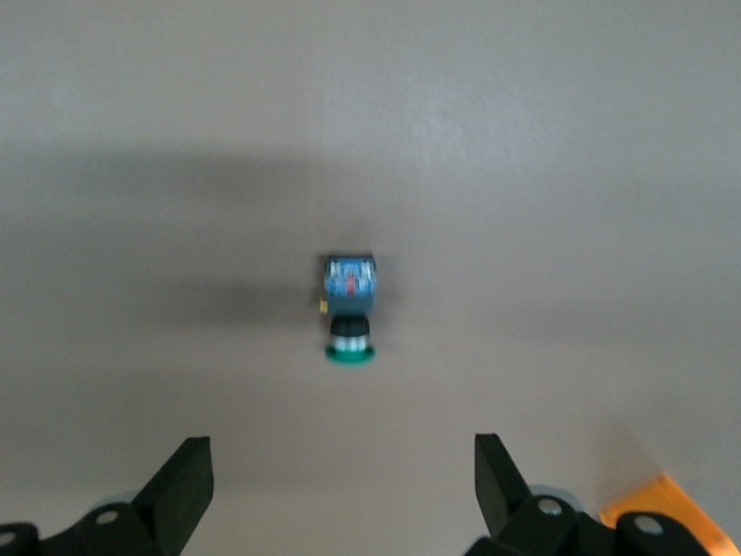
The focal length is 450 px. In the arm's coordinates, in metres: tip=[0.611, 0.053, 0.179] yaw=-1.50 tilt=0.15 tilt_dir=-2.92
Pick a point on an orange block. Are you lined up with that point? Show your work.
Orange block: pixel (662, 497)
Where the gripper would land: (350, 308)
Error right in the image ≈ 0.265 m
Error up in the image ≈ -0.182 m
Image right, in the arm's axes = (cos(yaw), sin(yaw)) = (cos(-1.50), sin(-1.50)) = (0.071, -0.997)
Image up, in the arm's axes = (-sin(yaw), cos(yaw)) = (0.997, 0.071)
Move = error right × image right + error up × image up = 0.265 × (0.071, -0.997) + (-0.182) × (0.997, 0.071) = (-0.163, -0.277) m
Target = tip + move = (0.611, 0.053) + (-0.163, -0.277) = (0.448, -0.224) m
Distance to move = √((-0.163)² + (-0.277)²) = 0.321 m
Lined up (within 0.02 m)? 0.321 ≥ 0.02, so no
